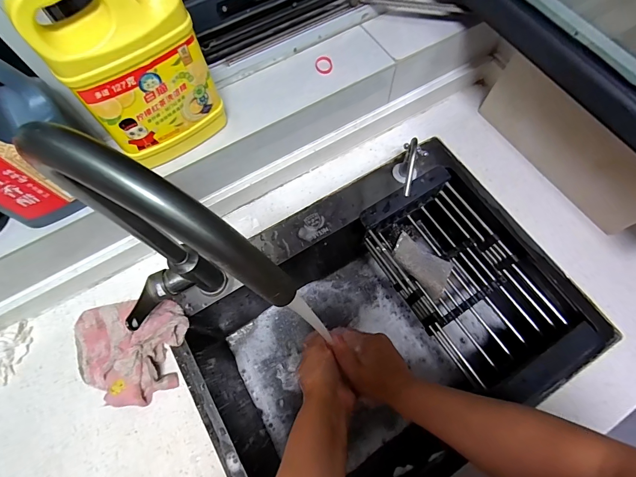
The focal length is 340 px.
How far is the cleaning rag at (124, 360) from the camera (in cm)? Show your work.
Opposite edges: (73, 328), (188, 328)
Actual size ≈ 16.7 cm
Apparent size = 188 − 73 = 115 px
Depth = focal length × actual size ÷ apparent size = 340 × 16.7 ÷ 115 = 49.4 cm
